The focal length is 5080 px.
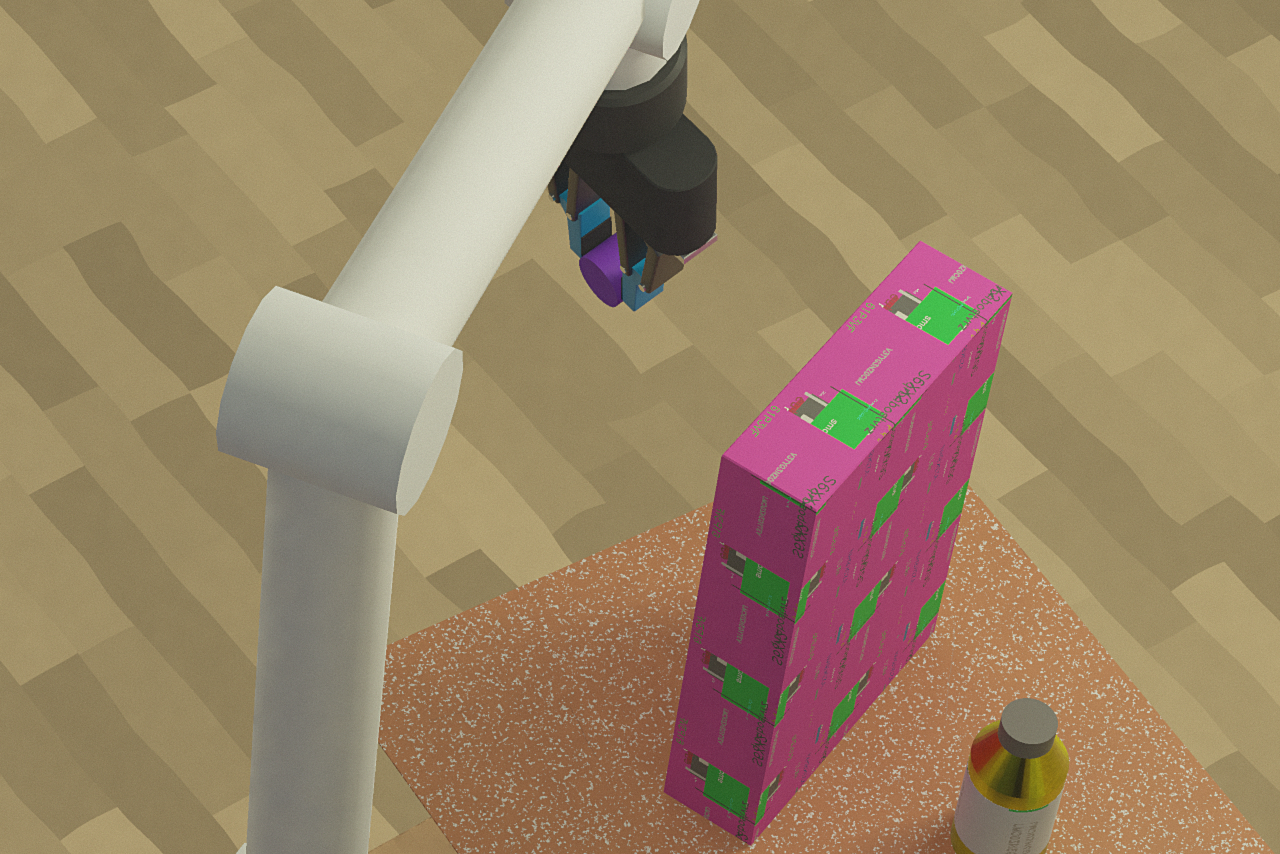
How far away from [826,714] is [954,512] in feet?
0.42

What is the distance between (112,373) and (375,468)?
1632 mm

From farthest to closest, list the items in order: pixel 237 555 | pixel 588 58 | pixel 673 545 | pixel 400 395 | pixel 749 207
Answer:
pixel 749 207
pixel 237 555
pixel 673 545
pixel 588 58
pixel 400 395

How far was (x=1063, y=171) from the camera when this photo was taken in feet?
12.97

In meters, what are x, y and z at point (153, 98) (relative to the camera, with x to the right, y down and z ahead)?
(-0.374, -0.253, 3.910)

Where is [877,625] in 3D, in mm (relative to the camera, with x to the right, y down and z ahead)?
(127, 106, 2717)

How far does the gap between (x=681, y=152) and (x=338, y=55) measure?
144.8 cm

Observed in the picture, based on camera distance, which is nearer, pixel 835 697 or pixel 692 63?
pixel 835 697

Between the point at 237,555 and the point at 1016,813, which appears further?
the point at 237,555

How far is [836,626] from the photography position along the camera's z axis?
2.65m

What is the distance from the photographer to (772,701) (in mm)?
2628

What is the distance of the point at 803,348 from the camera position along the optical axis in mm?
3811

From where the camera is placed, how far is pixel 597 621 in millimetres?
2812

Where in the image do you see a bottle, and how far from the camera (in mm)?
(1012, 783), 2668 mm

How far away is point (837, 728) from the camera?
275.5cm

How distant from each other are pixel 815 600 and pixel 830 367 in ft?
0.40

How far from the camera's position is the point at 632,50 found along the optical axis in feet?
8.12

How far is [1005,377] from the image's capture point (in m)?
3.81
